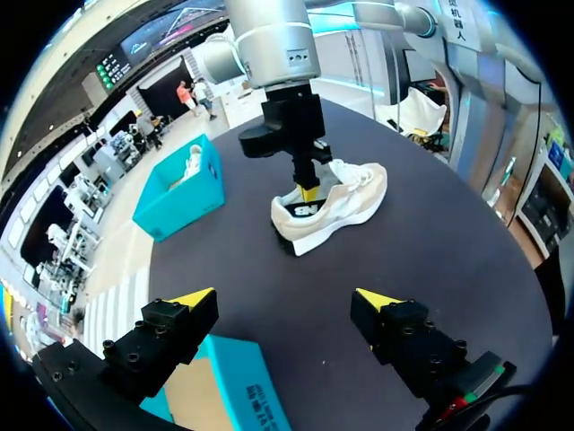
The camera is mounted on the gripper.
range to the point at (160, 193): 0.702 metres
the point at (431, 140) farther than the point at (305, 218) by: 0.780 metres
range to the point at (315, 181): 0.292 metres
range the point at (431, 140) to the point at (394, 236): 1.421 metres
